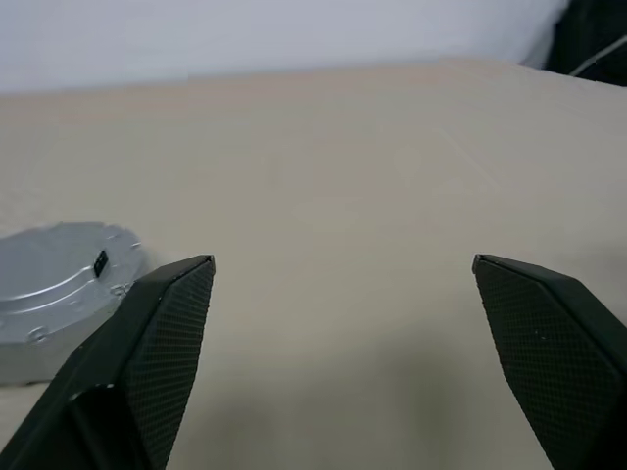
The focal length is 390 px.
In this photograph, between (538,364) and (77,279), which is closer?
(538,364)

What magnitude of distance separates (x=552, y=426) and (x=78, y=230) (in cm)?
21.8

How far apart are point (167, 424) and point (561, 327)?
73mm

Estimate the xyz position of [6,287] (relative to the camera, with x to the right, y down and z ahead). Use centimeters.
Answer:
(-12.9, 2.2, 16.0)

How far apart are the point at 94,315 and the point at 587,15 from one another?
114.2cm

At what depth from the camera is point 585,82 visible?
0.695m

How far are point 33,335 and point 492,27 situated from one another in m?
1.016

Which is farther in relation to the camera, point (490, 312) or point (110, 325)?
point (490, 312)

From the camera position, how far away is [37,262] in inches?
6.89

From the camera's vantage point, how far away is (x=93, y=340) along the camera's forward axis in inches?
2.45

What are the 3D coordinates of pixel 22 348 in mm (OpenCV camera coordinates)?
(-116, 45, 152)

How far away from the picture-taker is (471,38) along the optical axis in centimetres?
86.1

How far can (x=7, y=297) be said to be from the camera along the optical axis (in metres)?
0.156

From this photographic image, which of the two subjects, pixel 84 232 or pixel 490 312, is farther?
pixel 84 232

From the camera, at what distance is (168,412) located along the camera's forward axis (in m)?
0.069

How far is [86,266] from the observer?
175mm

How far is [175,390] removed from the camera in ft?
0.241
